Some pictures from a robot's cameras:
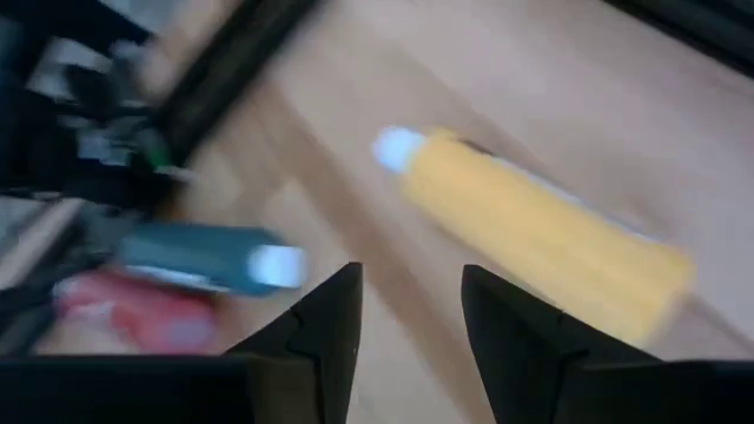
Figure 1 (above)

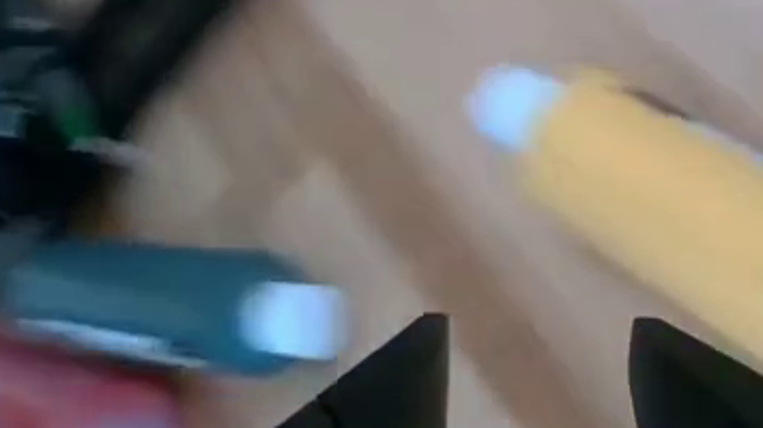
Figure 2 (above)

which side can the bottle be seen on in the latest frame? right
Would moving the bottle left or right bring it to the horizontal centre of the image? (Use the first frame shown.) left
